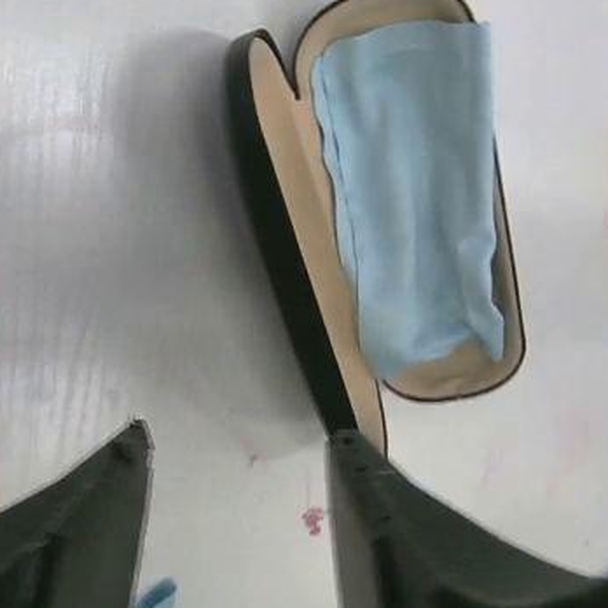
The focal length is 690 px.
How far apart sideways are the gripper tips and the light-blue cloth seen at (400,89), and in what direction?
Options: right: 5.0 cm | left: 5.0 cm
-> right: 5.0 cm
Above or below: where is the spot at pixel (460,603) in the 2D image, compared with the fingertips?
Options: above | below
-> below
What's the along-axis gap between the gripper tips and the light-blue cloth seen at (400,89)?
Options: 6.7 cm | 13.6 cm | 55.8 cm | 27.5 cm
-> 13.6 cm
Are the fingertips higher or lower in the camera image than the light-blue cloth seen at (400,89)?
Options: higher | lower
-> lower
